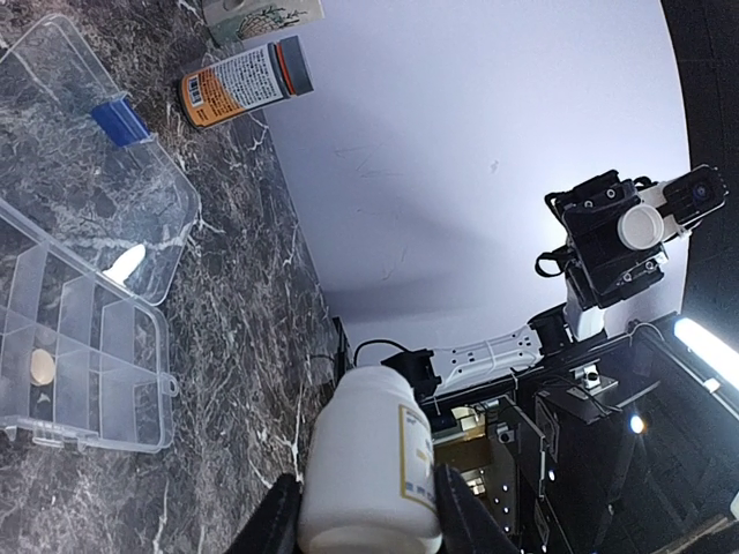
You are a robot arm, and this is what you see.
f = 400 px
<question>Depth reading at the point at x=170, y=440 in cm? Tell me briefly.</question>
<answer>Maybe 16.4 centimetres.</answer>
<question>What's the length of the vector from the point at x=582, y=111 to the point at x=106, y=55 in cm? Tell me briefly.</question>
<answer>Around 82.2 centimetres, point to point.</answer>
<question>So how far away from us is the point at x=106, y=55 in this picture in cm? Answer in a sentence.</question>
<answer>It's roughly 18.0 centimetres from the lens.</answer>
